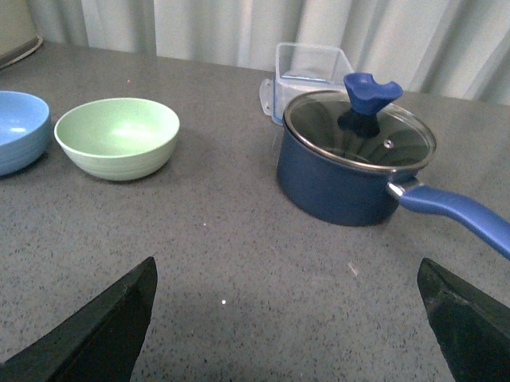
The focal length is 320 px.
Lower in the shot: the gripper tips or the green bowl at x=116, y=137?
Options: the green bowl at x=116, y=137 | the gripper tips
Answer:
the gripper tips
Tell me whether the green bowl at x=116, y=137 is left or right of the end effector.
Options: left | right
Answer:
left
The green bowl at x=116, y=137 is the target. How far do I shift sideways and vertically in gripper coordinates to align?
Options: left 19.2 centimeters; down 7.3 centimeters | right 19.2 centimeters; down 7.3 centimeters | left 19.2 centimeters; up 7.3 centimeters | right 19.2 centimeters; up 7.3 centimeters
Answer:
left 19.2 centimeters; down 7.3 centimeters
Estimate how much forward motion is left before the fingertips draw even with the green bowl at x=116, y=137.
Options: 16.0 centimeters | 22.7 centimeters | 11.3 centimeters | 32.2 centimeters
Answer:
32.2 centimeters
